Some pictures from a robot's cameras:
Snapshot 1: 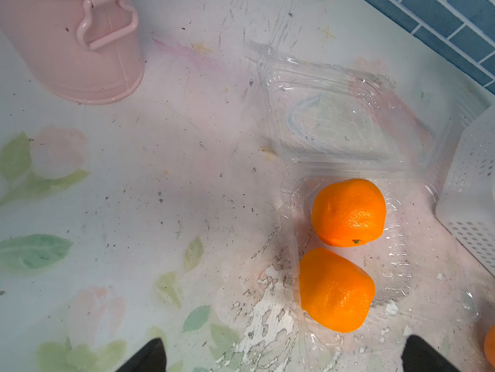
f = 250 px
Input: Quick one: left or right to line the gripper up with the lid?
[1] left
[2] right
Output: [2]
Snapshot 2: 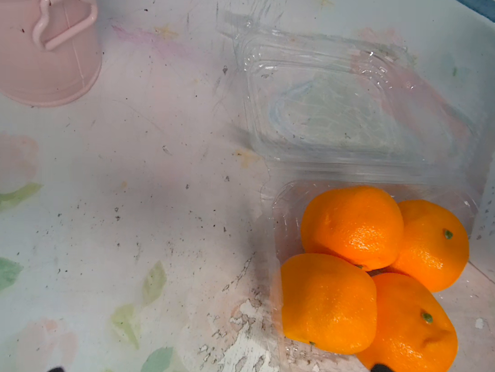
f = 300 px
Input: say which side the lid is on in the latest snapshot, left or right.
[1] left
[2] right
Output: [2]
